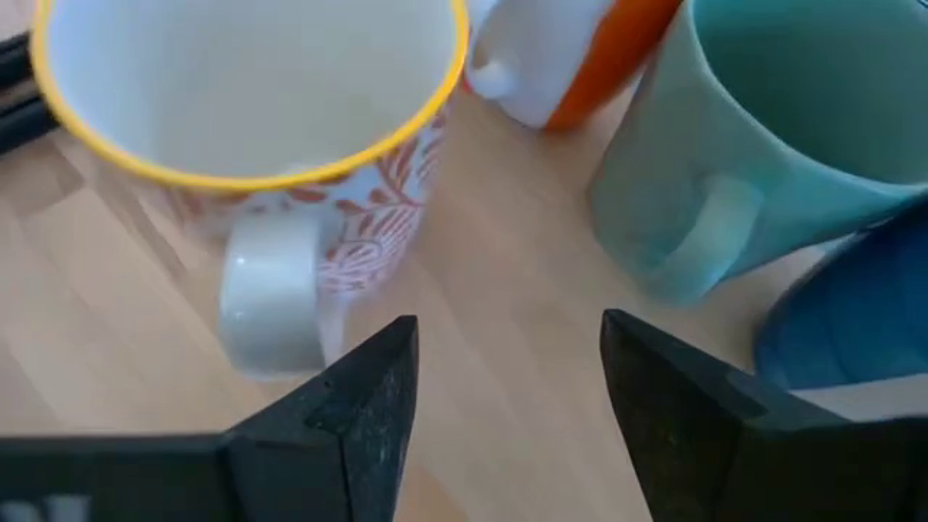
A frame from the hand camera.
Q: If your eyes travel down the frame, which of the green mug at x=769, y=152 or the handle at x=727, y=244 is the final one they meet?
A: the handle
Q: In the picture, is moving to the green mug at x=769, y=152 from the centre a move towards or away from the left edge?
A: away from
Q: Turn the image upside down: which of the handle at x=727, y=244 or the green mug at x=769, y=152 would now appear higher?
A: the handle
